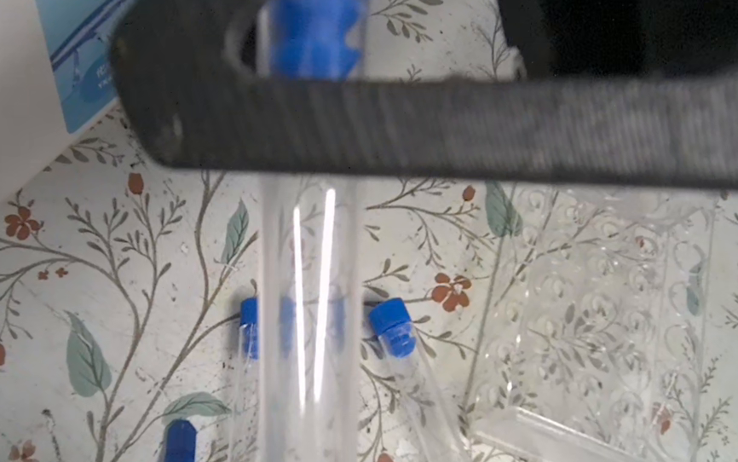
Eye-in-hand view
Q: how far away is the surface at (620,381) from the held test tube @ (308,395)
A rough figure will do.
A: About 224 millimeters.
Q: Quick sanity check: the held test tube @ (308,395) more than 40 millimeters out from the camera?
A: Yes.
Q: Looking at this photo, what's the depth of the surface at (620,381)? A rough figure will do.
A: About 262 millimeters.
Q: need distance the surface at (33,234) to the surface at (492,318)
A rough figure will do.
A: About 195 millimeters.
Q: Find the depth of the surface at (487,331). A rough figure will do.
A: About 256 millimeters.
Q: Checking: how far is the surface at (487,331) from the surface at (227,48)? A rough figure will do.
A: About 210 millimeters.
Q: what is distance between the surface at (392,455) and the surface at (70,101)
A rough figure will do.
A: About 176 millimeters.
